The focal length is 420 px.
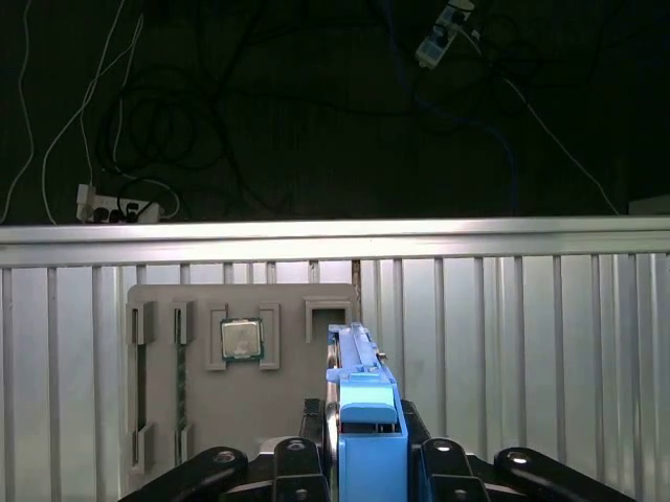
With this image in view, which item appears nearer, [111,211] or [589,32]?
[111,211]

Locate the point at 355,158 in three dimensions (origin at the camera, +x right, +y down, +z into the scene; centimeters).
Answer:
(6.0, -29.2, 123.5)

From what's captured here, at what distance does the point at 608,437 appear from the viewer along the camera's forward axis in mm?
409

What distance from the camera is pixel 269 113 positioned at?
1.218m

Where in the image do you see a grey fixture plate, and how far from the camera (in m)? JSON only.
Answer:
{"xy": [209, 419], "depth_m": 0.373}

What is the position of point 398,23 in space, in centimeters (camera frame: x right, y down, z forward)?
(19.0, -70.2, 123.7)

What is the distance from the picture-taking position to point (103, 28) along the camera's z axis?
1199 millimetres

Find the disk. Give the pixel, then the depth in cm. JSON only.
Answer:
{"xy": [363, 403], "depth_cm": 12.8}

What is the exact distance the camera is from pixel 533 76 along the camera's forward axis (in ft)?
4.169

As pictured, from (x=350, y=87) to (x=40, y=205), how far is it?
96.8cm

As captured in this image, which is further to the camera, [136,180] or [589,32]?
[589,32]

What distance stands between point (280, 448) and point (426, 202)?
1199 millimetres

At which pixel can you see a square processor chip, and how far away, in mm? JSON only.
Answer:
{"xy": [242, 340], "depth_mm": 365}

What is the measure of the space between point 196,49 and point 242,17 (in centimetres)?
16.6

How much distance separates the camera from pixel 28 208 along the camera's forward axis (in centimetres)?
118.3

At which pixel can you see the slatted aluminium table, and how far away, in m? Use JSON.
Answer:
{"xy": [523, 344], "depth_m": 0.404}

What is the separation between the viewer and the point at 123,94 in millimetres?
1199

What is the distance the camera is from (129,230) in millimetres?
380

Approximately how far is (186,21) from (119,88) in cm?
27.8

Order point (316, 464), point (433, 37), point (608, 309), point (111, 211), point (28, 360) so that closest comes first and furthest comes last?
1. point (316, 464)
2. point (28, 360)
3. point (608, 309)
4. point (111, 211)
5. point (433, 37)

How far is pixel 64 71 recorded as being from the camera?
119.5 centimetres

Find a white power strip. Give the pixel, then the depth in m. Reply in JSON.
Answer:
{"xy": [115, 210], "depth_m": 1.165}
